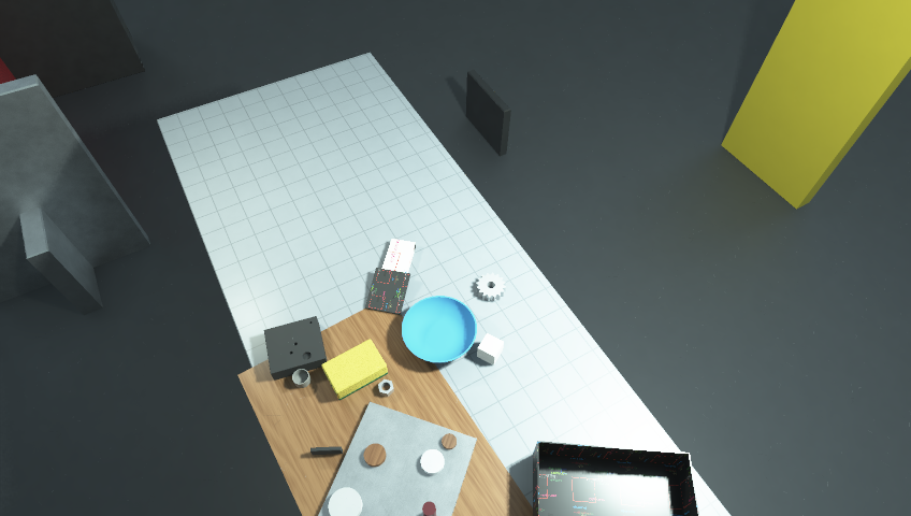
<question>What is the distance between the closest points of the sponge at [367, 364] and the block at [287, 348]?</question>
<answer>0.4in</answer>
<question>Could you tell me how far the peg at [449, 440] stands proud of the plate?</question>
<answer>0.3in</answer>
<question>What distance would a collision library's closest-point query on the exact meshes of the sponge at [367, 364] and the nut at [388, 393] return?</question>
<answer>0.4in</answer>
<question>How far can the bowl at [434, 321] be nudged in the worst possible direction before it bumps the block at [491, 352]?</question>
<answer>0.4in</answer>
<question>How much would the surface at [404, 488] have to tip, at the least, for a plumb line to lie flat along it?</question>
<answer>90 deg</answer>
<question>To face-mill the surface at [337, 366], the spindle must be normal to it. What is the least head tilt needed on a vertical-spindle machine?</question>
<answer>0 deg</answer>
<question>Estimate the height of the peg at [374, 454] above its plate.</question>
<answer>0.4in</answer>
